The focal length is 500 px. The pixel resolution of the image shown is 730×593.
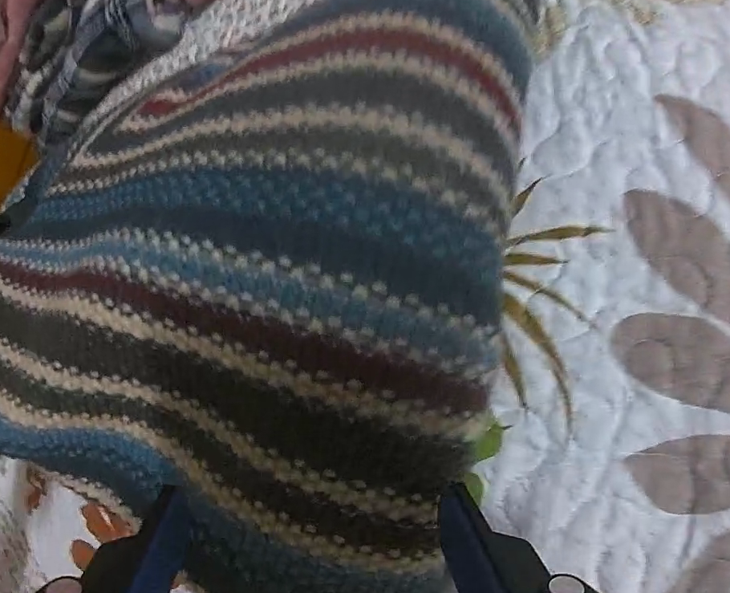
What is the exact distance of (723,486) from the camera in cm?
11.9

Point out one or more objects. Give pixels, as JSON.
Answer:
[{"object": "striped knitted garment", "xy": [249, 267]}]

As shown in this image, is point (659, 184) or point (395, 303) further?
point (659, 184)

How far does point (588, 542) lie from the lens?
0.14 metres

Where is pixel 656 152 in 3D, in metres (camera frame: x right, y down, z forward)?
(0.114, -0.059, 0.163)

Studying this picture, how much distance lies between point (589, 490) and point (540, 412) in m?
0.03

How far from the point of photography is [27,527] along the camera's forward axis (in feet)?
1.14

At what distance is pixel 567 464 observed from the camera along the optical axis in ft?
0.50

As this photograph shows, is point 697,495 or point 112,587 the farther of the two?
point 697,495

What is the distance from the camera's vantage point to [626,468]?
0.14m

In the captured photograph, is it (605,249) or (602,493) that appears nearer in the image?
(602,493)

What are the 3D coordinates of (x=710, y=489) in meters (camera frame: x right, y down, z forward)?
(0.114, 0.056, 0.122)

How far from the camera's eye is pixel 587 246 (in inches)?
6.70

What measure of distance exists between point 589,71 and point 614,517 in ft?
0.58

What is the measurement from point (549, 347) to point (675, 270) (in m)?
0.06

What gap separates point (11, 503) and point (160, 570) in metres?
0.48

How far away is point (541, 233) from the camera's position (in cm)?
18.1

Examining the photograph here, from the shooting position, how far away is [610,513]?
0.14 m
